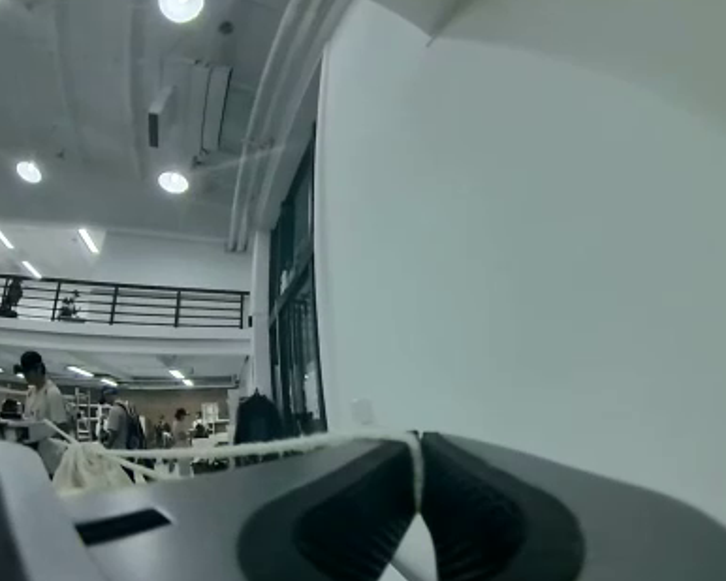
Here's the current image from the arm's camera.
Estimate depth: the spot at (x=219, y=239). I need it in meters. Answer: about 6.64 m
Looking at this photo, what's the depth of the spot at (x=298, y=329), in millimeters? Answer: about 3378 mm
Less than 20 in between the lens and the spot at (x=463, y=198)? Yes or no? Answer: no
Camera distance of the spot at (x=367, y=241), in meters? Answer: about 1.09 m
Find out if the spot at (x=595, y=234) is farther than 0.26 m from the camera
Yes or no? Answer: yes
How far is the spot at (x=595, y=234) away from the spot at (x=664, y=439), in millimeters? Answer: about 334 mm
